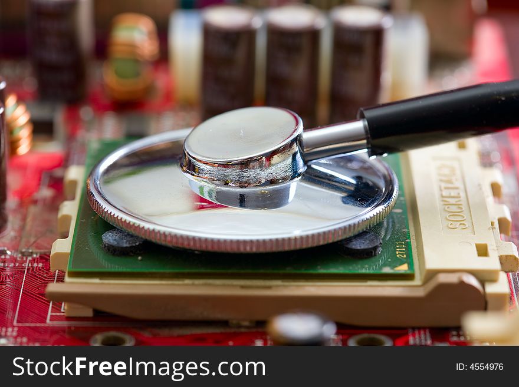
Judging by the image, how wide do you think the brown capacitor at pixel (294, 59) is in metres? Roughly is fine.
0.01 m
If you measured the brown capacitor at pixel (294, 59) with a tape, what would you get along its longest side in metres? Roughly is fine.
0.02 m
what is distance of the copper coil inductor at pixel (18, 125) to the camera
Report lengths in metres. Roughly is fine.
0.23 m
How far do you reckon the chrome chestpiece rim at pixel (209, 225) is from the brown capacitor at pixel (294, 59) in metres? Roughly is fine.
0.07 m
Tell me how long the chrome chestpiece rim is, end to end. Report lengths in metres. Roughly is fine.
0.04 m
